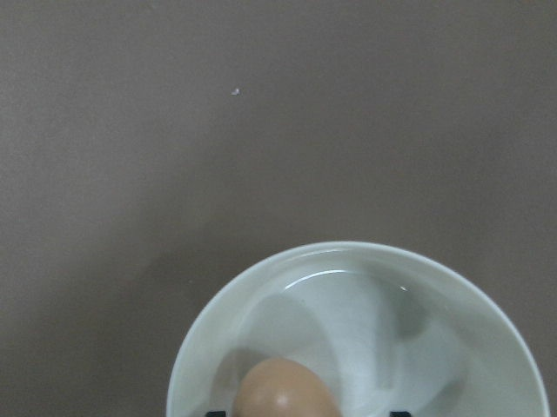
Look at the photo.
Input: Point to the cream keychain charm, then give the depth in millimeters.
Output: I can't answer that: there isn't a cream keychain charm in the photo.
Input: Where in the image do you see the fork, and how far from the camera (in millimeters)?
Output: The camera can't see the fork from here.
Input: depth of point (534, 400)
Measure in millimeters.
Output: The camera is 137 mm from point (534, 400).
Input: Can you see an egg?
Output: yep
